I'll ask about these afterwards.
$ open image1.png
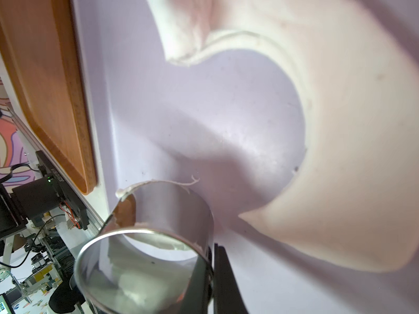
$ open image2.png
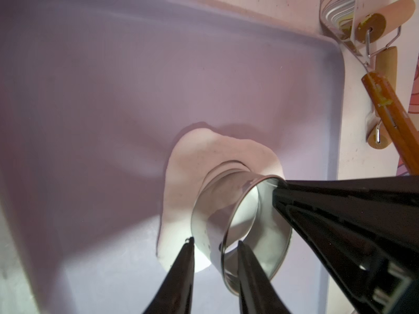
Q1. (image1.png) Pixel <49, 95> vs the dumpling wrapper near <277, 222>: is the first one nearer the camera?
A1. No

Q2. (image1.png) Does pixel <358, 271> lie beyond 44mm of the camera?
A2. Yes

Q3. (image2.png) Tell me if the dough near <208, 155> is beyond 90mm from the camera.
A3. Yes

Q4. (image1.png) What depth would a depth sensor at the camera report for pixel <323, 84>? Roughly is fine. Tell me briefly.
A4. 55mm.

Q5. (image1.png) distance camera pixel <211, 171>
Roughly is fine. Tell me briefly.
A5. Estimated at 106mm.

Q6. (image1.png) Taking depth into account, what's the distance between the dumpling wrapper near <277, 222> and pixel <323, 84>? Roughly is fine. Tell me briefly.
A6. Estimated: 65mm.

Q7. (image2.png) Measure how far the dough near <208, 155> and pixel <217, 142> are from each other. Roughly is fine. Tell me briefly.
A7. Best guess: 12mm.

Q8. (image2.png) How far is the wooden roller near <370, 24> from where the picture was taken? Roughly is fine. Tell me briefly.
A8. Its depth is about 197mm.

